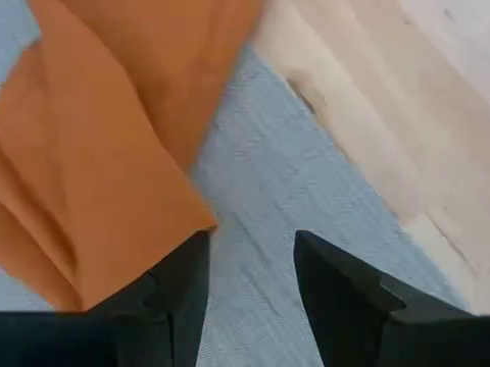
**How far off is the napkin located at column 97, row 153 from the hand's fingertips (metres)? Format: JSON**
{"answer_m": 0.096}

